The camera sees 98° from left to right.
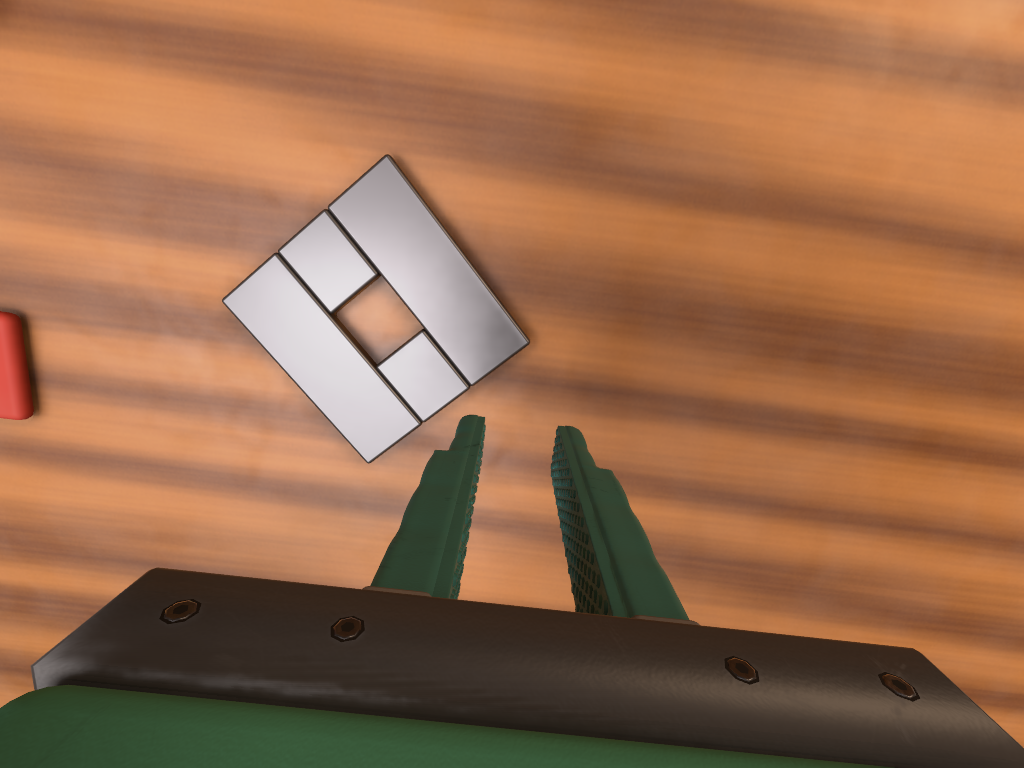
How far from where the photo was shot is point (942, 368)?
0.241 meters

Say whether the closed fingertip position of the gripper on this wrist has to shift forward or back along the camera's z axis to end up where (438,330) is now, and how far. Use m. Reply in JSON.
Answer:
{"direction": "forward", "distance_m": 0.024}

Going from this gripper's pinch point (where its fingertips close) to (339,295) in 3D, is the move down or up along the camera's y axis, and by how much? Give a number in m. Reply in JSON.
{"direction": "up", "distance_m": 0.073}

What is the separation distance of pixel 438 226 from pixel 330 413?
4.53 inches

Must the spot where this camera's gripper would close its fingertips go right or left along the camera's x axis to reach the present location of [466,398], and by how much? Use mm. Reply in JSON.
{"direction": "left", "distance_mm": 28}

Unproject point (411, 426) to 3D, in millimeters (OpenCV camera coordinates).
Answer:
(-55, 23, 243)

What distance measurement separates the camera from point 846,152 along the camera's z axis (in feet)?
0.708

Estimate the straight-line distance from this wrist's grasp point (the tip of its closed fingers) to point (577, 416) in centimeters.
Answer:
5.6

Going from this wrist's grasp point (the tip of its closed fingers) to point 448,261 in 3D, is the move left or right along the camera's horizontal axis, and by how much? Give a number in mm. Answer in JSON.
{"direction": "left", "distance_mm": 35}

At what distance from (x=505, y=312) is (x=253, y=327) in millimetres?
131

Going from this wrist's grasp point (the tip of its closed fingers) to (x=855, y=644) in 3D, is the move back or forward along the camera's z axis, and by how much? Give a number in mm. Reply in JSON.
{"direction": "back", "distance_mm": 132}

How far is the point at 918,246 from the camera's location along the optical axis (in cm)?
22.6

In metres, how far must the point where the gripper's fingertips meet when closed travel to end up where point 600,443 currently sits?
0.067

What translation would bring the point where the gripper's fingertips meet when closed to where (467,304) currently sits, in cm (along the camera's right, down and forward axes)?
(-2.6, -6.9, 2.1)

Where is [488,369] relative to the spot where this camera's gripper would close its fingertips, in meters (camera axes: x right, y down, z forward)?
(-0.015, -0.036, 0.029)

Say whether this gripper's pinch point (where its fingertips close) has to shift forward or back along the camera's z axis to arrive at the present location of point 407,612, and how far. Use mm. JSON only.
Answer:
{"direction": "back", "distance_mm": 137}

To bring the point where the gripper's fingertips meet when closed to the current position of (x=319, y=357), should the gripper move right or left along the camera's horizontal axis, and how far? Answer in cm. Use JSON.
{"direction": "left", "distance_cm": 10.5}

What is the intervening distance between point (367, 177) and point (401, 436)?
0.434 feet

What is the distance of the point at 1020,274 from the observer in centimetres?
22.9

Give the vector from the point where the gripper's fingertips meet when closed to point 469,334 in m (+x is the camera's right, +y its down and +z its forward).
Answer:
(-0.025, -0.054, 0.024)
